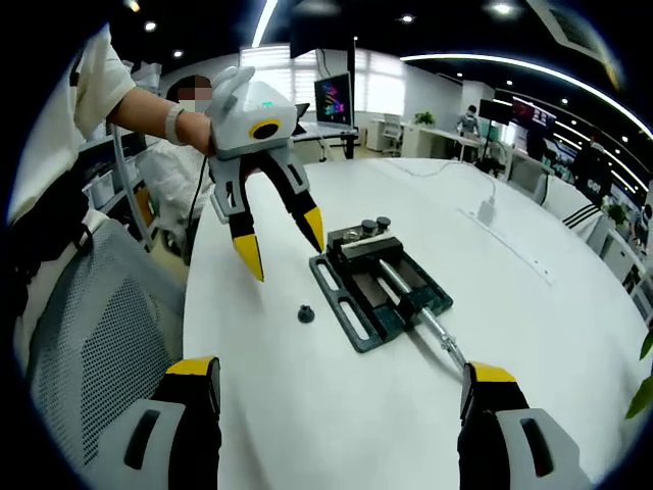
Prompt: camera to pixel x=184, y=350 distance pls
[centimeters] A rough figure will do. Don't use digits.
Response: Eighteen centimetres

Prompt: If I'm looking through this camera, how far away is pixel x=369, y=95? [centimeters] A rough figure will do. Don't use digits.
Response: Three hundred sixty-five centimetres

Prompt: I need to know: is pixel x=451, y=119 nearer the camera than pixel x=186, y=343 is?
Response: No

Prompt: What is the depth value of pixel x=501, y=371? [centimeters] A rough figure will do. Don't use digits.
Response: Seven centimetres

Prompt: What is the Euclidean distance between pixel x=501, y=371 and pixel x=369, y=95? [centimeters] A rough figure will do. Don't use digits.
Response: Five hundred fourteen centimetres

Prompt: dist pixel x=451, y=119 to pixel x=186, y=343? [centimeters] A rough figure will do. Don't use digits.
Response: Six hundred thirty-three centimetres

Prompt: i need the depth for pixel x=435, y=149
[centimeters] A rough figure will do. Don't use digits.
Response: Three hundred forty-nine centimetres

